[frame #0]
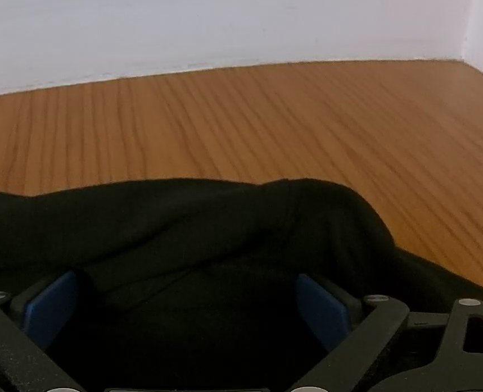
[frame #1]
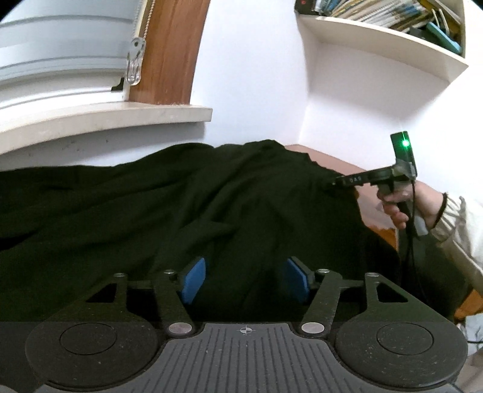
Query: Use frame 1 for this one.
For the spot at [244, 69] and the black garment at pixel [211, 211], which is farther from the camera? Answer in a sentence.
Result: Between the spot at [244, 69] and the black garment at pixel [211, 211], the one lying at greater depth is the spot at [244, 69].
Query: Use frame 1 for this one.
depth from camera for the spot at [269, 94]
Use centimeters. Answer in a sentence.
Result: The distance between the lens and the spot at [269, 94] is 58.7 cm.
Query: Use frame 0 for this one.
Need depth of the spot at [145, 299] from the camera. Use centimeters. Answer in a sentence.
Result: As far as I can tell, the spot at [145, 299] is 14.2 cm from the camera.
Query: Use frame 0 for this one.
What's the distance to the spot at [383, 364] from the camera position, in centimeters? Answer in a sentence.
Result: The camera sees the spot at [383, 364] at a depth of 7.6 cm.
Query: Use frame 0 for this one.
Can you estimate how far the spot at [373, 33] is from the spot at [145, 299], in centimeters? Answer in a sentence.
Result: As the crow flies, the spot at [145, 299] to the spot at [373, 33] is 43.9 cm.
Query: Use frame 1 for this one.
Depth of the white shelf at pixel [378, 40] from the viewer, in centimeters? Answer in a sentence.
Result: The camera is separated from the white shelf at pixel [378, 40] by 46.3 cm.
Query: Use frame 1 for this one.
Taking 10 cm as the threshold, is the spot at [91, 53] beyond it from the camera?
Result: yes
